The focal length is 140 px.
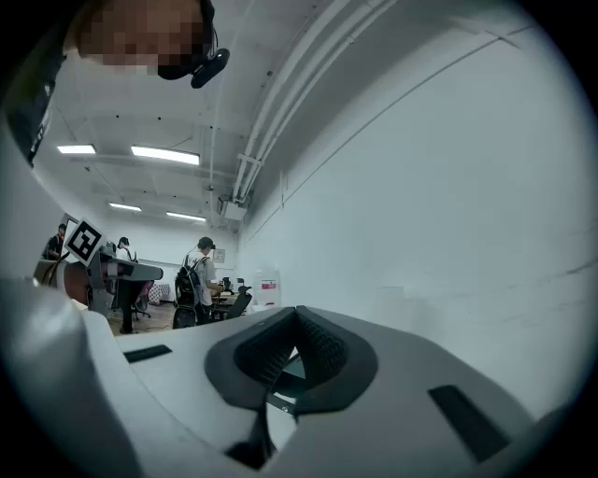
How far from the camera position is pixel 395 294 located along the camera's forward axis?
18.47 inches

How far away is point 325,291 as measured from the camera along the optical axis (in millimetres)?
986

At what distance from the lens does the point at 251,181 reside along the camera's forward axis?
7.874 feet

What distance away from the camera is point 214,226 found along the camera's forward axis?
5321 mm

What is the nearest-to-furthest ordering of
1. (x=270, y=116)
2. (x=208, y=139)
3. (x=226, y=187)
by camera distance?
(x=270, y=116) → (x=208, y=139) → (x=226, y=187)

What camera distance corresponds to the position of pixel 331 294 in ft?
3.068

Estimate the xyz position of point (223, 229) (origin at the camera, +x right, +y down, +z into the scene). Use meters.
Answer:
(-3.158, -0.355, 5.558)

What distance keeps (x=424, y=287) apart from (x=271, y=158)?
326.2 centimetres

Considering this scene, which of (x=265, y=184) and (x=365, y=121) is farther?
(x=265, y=184)

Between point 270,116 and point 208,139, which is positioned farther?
point 208,139

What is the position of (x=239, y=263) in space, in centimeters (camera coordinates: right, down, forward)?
(-197.9, 88.3, 450.7)

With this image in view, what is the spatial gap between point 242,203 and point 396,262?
11.801 feet

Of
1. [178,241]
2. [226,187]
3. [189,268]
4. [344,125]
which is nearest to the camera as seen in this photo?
[344,125]

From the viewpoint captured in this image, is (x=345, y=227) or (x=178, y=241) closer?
(x=345, y=227)

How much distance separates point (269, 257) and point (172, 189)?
13.031 ft

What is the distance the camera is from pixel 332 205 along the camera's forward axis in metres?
1.058

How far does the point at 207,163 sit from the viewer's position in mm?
2793

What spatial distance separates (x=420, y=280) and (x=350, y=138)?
1.070 meters

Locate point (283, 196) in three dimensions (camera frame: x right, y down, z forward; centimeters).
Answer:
(-20.8, -57.5, 191.9)

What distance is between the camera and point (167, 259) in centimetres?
426.7

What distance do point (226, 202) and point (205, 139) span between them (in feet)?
5.057

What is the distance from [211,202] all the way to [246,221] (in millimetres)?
1164

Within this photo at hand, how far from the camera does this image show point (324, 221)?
1.110 m
